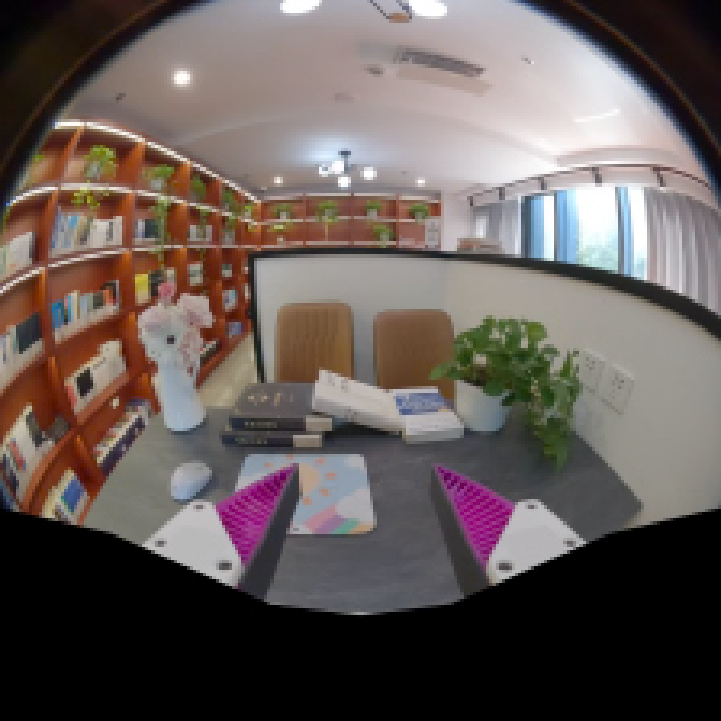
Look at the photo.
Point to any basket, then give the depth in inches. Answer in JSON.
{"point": null, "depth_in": null}
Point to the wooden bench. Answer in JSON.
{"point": null}
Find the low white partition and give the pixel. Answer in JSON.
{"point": [597, 339]}
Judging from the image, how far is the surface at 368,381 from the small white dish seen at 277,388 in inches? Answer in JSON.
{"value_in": null}
